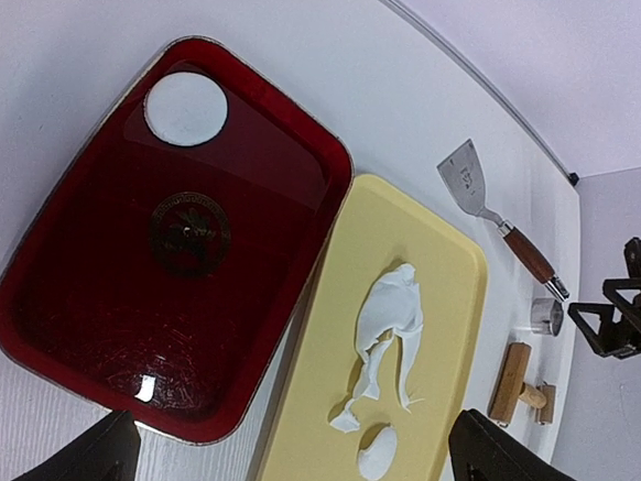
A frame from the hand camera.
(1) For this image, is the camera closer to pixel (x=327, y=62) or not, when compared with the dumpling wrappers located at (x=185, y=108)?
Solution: No
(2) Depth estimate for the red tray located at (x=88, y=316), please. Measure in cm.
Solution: 18.8 cm
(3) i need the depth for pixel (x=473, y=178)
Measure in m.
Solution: 0.421 m
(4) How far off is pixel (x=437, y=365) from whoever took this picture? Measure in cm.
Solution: 35.6 cm
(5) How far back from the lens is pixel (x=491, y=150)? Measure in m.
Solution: 0.459 m
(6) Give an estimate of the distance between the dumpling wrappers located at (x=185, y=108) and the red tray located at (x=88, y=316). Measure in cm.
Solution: 14.5 cm
